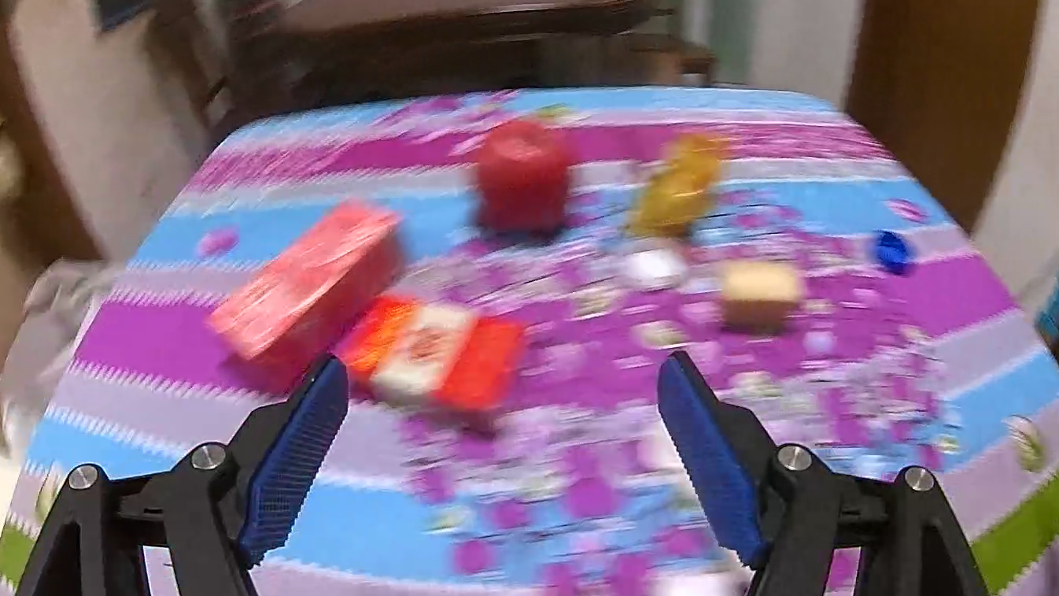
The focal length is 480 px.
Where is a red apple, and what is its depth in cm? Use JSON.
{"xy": [522, 173], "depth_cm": 30.7}
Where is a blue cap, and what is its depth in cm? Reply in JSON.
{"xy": [891, 252], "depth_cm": 27.7}
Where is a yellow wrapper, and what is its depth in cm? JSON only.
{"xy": [680, 185], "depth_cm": 31.9}
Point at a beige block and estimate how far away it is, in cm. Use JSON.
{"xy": [758, 290], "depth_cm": 24.2}
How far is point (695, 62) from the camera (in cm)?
156.5
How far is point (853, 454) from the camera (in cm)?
17.6
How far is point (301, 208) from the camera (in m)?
0.382
